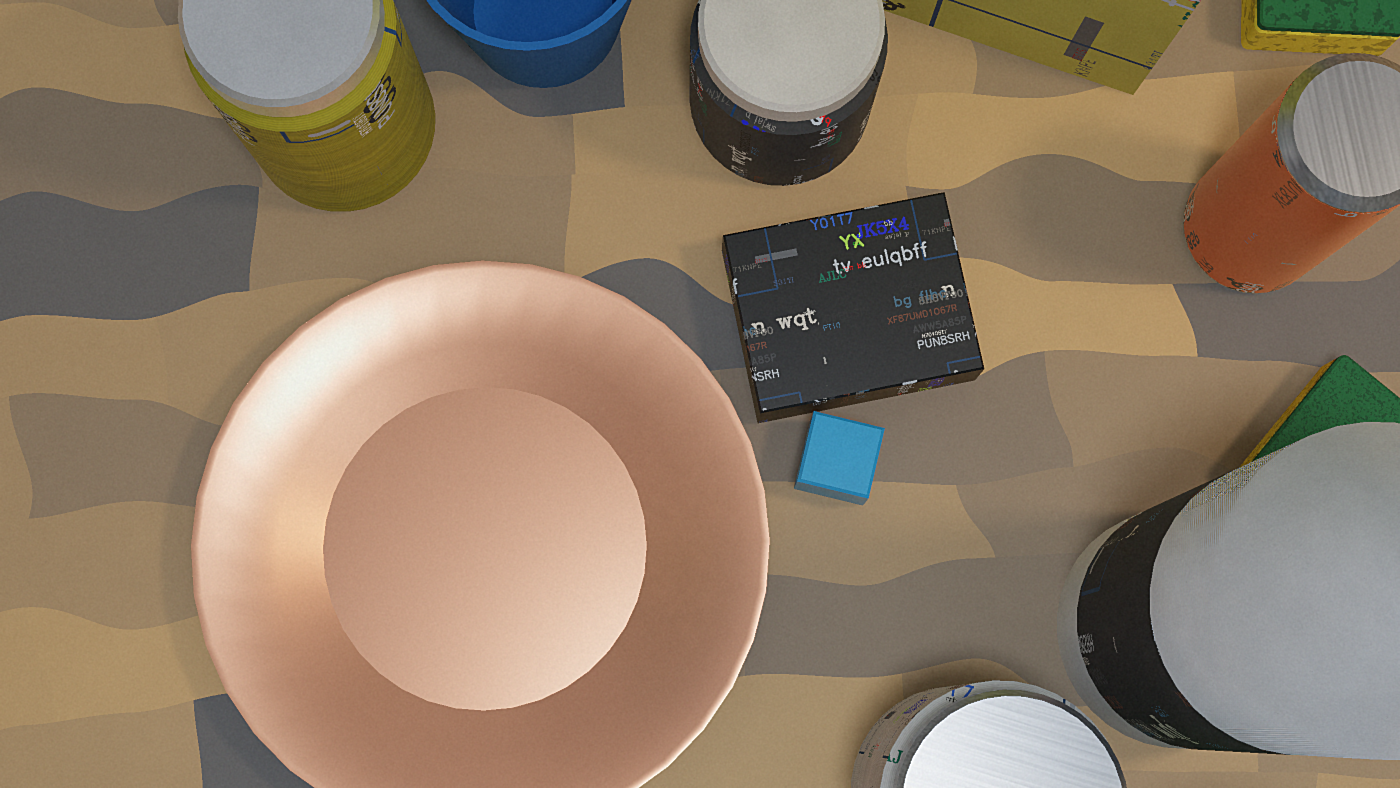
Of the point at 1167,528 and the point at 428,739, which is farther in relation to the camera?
the point at 428,739

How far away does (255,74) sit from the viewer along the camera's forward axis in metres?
0.656

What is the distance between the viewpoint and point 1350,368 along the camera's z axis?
2.473 ft

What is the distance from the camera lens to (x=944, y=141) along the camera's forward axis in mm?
792

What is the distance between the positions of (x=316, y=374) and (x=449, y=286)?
0.059 meters

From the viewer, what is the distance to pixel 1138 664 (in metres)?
0.639

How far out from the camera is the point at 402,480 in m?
0.765

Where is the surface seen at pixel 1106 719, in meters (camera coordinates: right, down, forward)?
(0.148, 0.119, 0.748)

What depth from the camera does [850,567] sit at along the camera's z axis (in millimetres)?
765

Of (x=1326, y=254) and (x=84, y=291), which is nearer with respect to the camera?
(x=1326, y=254)

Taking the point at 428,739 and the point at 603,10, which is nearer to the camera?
the point at 428,739

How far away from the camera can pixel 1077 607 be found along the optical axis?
72.3 cm

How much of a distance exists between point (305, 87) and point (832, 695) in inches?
11.49

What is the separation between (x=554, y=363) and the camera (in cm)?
76.8

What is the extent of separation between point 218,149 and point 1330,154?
0.410 meters

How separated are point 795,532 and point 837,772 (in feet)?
0.294

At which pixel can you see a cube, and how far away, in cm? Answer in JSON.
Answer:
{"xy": [839, 458], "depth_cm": 74.5}

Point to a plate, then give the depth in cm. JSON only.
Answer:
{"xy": [480, 538], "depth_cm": 76.2}

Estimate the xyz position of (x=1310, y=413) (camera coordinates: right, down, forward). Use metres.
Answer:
(0.224, 0.007, 0.751)
